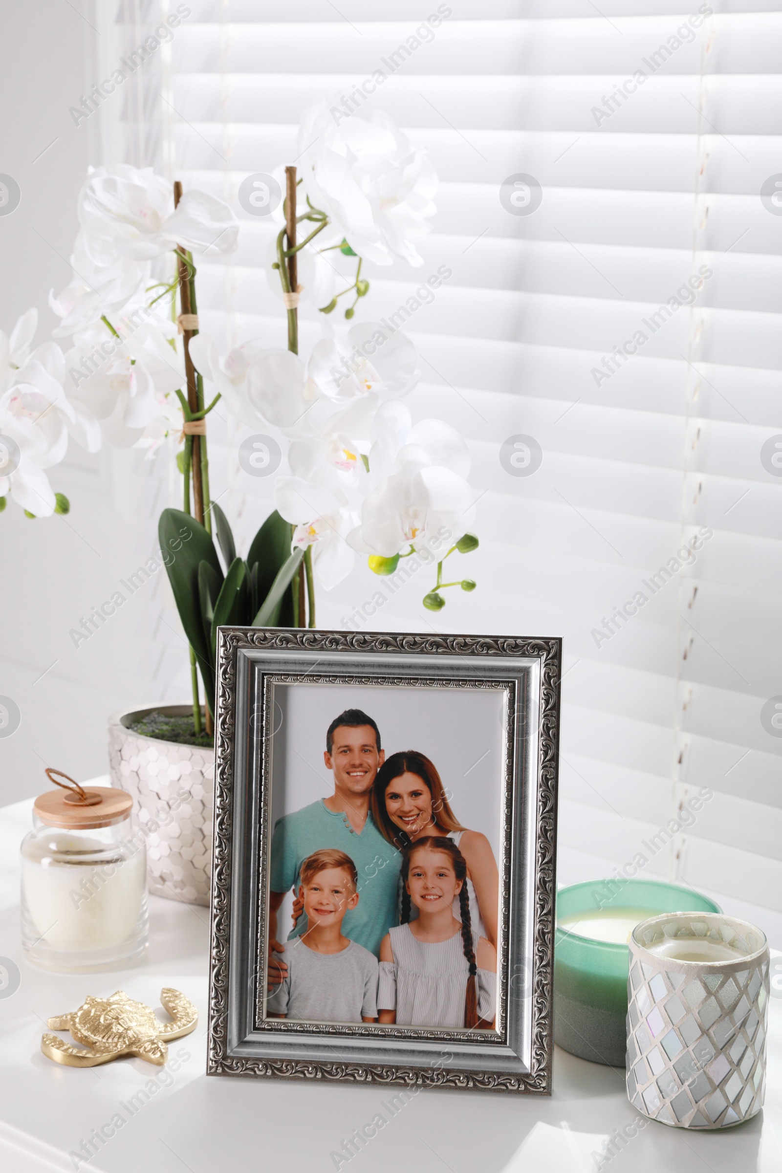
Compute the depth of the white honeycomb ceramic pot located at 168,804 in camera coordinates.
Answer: Around 1011 millimetres
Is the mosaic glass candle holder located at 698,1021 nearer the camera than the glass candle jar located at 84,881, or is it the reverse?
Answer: The mosaic glass candle holder
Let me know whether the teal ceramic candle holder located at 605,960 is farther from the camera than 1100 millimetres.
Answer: Nope
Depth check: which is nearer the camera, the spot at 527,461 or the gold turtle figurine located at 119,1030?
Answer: The gold turtle figurine located at 119,1030
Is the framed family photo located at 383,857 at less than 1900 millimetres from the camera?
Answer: Yep
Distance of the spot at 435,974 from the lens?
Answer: Around 839 millimetres
